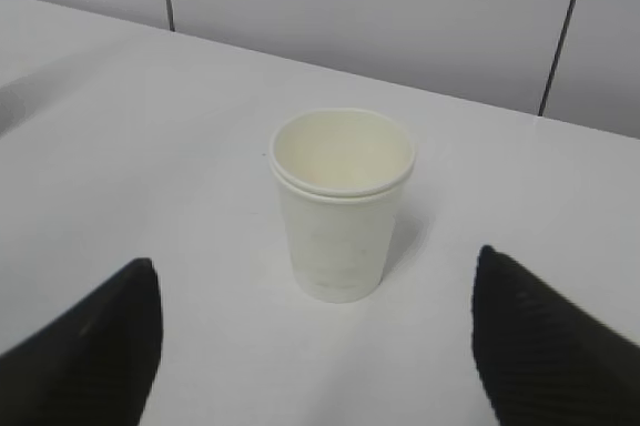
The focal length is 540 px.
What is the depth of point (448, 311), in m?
0.279
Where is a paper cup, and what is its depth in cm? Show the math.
Position in the image: (341, 162)
Endpoints: (342, 110), (342, 302)
Size in pixels = 302 - 110 = 192 px
True size ≈ 10.4 cm
Depth = focal length * true size / size in pixels = 540 * 10.4 / 192 = 29.2 cm
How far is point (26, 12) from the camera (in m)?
0.636
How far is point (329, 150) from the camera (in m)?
0.297
